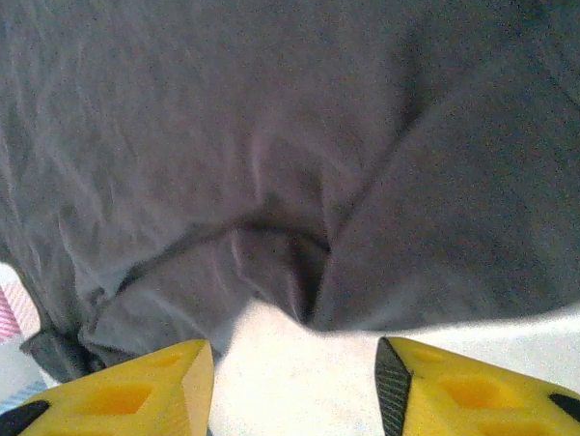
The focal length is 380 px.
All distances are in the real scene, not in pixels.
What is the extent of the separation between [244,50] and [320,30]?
4.6 cm

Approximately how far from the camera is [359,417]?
8.72 inches

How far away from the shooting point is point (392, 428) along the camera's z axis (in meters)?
0.085

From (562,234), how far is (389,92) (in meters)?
0.083

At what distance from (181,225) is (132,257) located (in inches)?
2.90

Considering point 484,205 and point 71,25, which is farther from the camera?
point 71,25

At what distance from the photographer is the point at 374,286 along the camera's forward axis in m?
0.168

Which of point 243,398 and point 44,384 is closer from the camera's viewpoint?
point 243,398

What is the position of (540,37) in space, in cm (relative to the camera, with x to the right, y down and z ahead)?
(8.1, -5.9, 12.2)

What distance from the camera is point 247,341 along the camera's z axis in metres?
0.263

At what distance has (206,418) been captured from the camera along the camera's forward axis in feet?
0.294

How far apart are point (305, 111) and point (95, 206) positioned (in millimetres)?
239

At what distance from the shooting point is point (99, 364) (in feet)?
1.310

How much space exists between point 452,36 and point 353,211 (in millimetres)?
81

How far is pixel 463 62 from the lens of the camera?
137 mm

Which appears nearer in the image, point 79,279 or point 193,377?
point 193,377

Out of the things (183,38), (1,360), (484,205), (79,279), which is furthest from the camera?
(1,360)

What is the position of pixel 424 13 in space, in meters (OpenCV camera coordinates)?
(0.050, -0.077, 0.140)

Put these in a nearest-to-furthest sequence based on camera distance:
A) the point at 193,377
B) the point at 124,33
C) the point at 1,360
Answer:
the point at 193,377 < the point at 124,33 < the point at 1,360

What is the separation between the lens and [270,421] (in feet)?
0.900

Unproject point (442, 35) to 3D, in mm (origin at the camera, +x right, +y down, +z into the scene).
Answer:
(56, -67, 139)

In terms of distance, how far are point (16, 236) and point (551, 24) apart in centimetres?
57.0

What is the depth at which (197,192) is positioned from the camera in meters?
0.246
